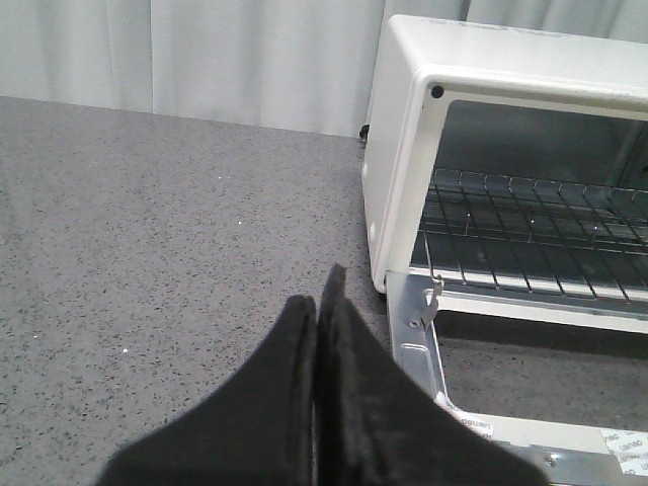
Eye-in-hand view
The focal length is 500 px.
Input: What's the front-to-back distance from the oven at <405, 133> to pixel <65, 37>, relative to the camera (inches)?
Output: It's 13.7 inches deeper.
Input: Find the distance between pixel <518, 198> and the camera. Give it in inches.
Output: 21.6 inches, roughly.
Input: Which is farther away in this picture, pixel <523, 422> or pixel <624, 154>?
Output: Pixel <624, 154> is deeper.
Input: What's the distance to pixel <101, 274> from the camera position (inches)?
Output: Somewhere near 16.4 inches.
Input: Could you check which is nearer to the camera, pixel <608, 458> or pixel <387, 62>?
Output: Pixel <608, 458> is the nearer one.
